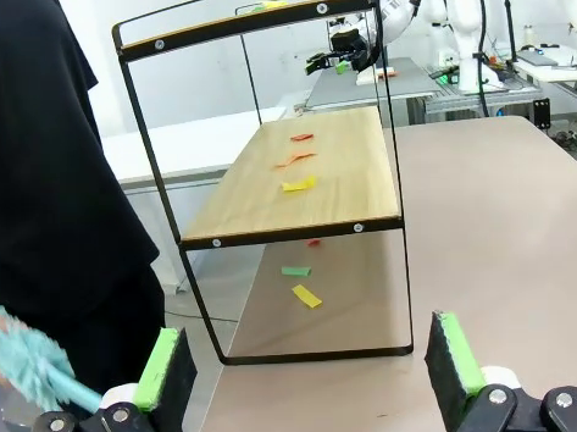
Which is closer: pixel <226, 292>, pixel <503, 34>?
pixel <226, 292>
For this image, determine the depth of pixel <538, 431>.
about 8 cm
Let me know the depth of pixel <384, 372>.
about 41 cm
